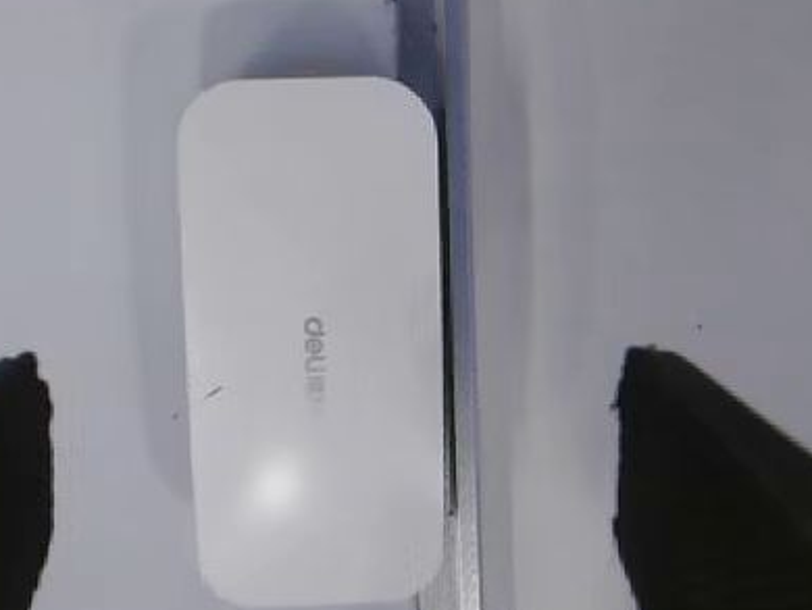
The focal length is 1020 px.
(1) Fingertips to the eraser at [315, 338]: how far?
Solution: 12.2 cm
